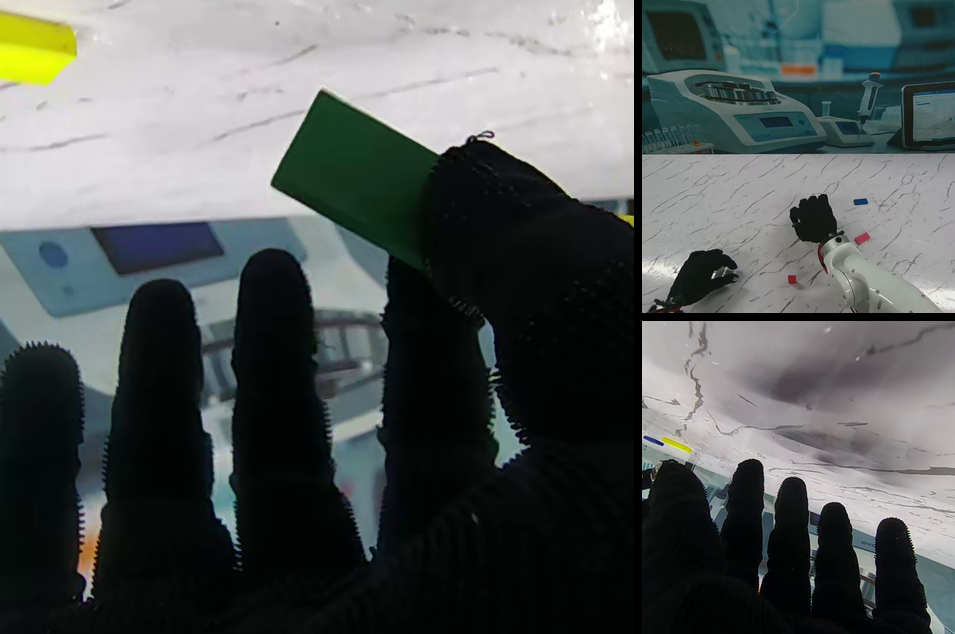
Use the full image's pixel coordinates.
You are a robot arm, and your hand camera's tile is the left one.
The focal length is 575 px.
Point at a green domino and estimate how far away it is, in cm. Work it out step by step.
Pixel: (351, 174)
Endpoints: (345, 228), (398, 132)
Size in the image = √((398 − 345)² + (228 − 132)²) = 110 px
Real size ≈ 1.9 cm
Depth = focal length × real size ÷ size in the image = 575 × 1.9 ÷ 110 = 9.9 cm
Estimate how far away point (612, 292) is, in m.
0.065
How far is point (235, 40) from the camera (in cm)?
14.7
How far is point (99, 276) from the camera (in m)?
0.565
